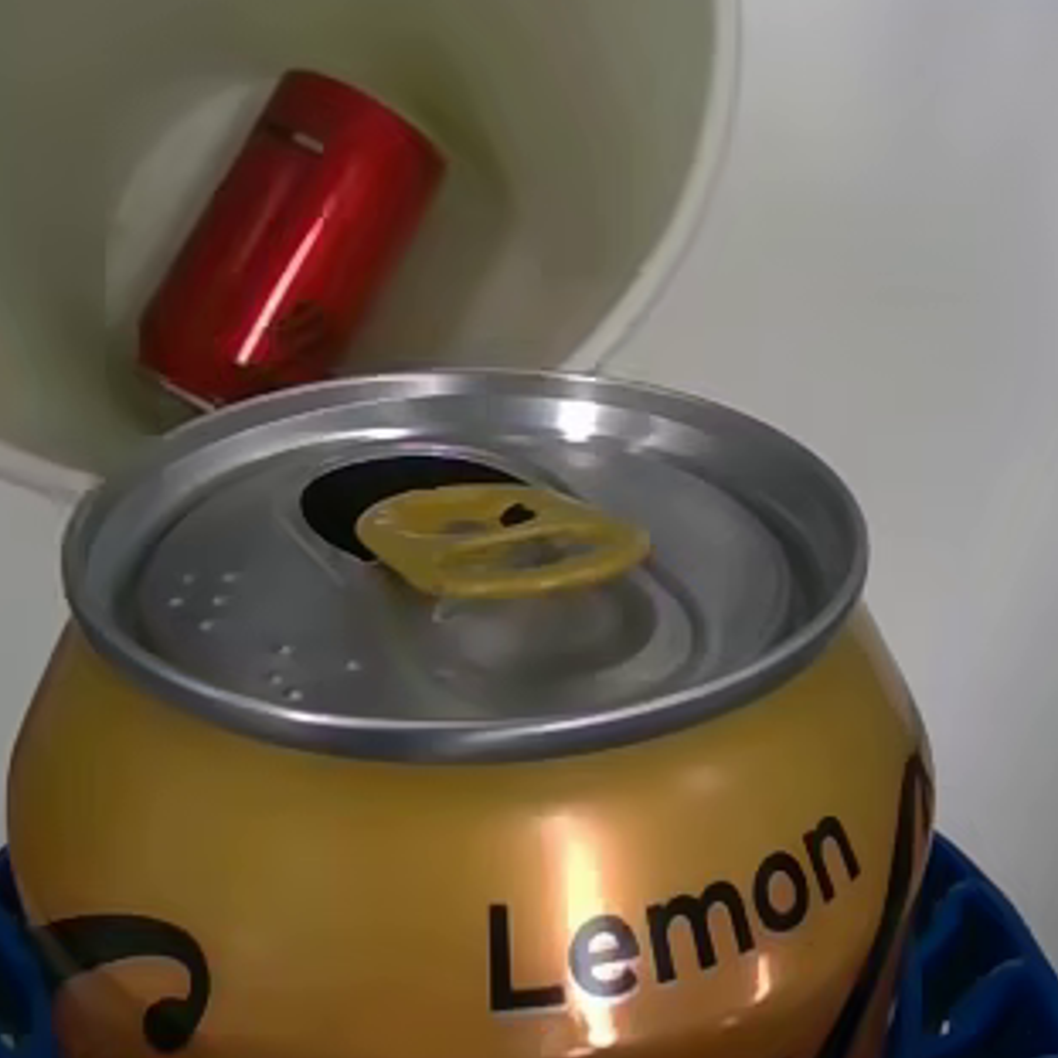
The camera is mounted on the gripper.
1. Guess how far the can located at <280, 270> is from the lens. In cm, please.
42.5 centimeters
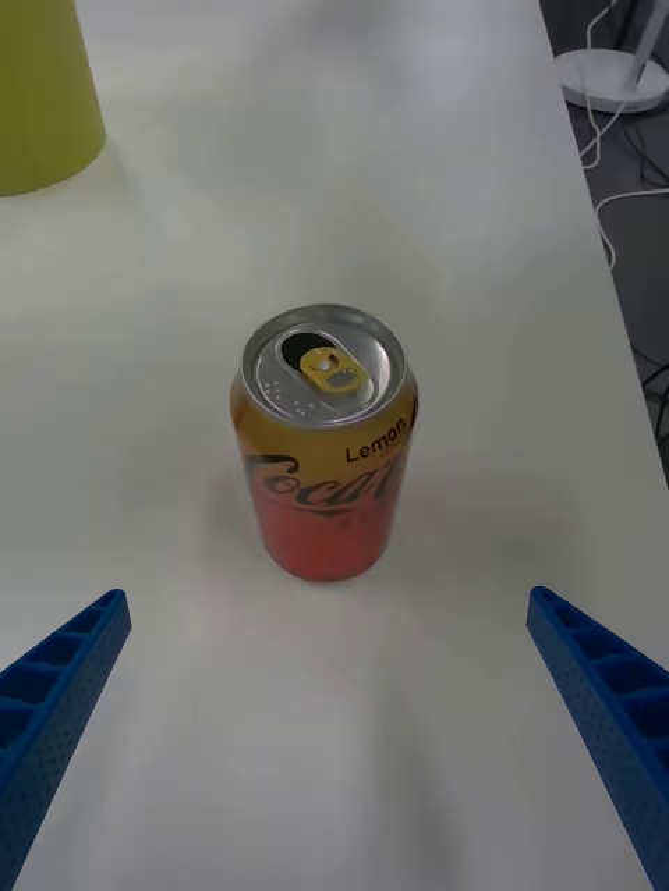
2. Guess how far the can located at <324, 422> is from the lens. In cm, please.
16.9 centimeters
